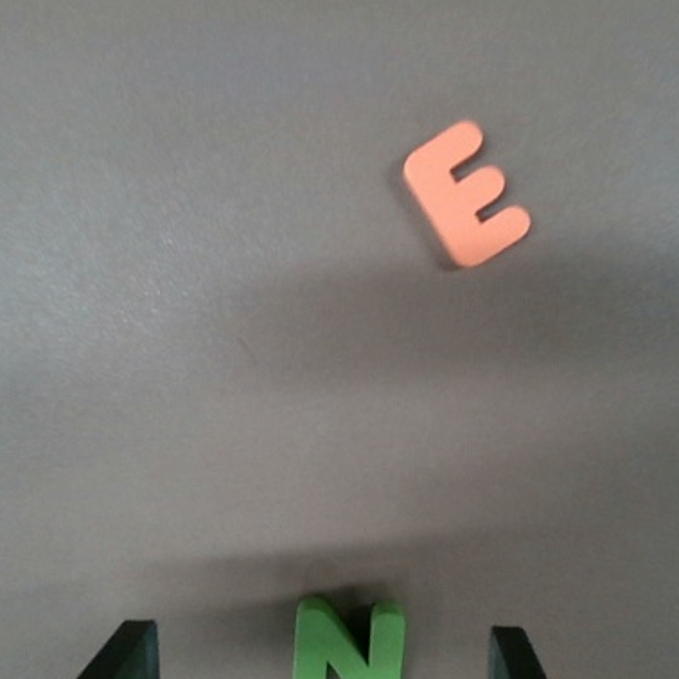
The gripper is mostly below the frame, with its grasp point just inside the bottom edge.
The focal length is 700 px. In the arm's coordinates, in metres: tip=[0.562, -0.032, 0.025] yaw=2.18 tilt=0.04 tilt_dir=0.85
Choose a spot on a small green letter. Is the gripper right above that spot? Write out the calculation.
Small green letter: at (322, 645)
Going straight down, the gripper lands at: (327, 626)
Error right in the image ≈ -0.001 m
Error up in the image ≈ -0.005 m
Image right, in the arm's axes = (cos(yaw), sin(yaw)) = (cos(2.18), sin(2.18)) = (-0.572, 0.820)
Image up, in the arm's axes = (-sin(yaw), cos(yaw)) = (-0.820, -0.572)
Move = error right × image right + error up × image up = -0.001 × (-0.572, 0.820) + (-0.005) × (-0.820, -0.572) = (0.005, 0.002) m
Goal = tip + move = (0.562, -0.032) + (0.005, 0.002) = (0.567, -0.030) m
Distance to move = √(0.005² + 0.002²) = 0.005 m
Lined up (within 0.02 m)? 0.005 < 0.02, so yes
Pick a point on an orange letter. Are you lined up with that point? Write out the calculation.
Orange letter: at (451, 202)
Going straight down, the gripper lands at: (327, 626)
Error right in the image ≈ 0.034 m
Error up in the image ≈ 0.109 m
Image right, in the arm's axes = (cos(yaw), sin(yaw)) = (cos(2.18), sin(2.18)) = (-0.572, 0.820)
Image up, in the arm's axes = (-sin(yaw), cos(yaw)) = (-0.820, -0.572)
Move = error right × image right + error up × image up = 0.034 × (-0.572, 0.820) + 0.109 × (-0.820, -0.572) = (-0.109, -0.034) m
Goal = tip + move = (0.562, -0.032) + (-0.109, -0.034) = (0.453, -0.066) m
Distance to move = √((-0.109)² + (-0.034)²) = 0.114 m
Lined up (within 0.02 m)? 0.114 ≥ 0.02, so no
